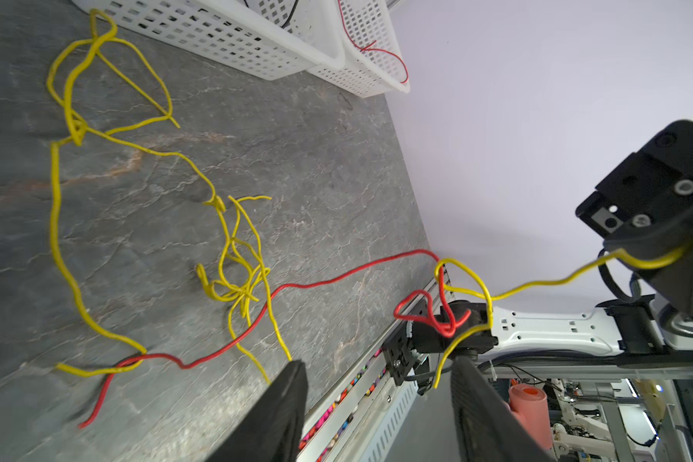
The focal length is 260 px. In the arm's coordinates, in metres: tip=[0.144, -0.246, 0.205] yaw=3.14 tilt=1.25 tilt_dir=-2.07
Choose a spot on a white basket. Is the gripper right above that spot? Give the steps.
White basket: at (235, 35)
Spot straight below the gripper: (151, 386)
Gap right in the image: about -0.054 m (measured parallel to the ground, though from here the point appears right of the landing spot)
Gap up in the image: about 0.271 m
Image right, in the arm's axes = (cos(yaw), sin(yaw)) = (cos(3.14), sin(3.14)) = (-1.000, 0.002)
Image up, in the arm's axes = (-sin(yaw), cos(yaw)) = (-0.002, -1.000)
Move = gap right * image right + gap up * image up = -0.054 * (-1.000, 0.002) + 0.271 * (-0.002, -1.000) = (0.053, -0.271) m
New position = tip + move = (0.144, -0.246) + (0.053, -0.271) = (0.197, -0.517) m
Distance to move = sqrt(0.053^2 + (-0.271)^2) = 0.276 m
Lined up (within 0.02 m)? 0.276 >= 0.02, so no
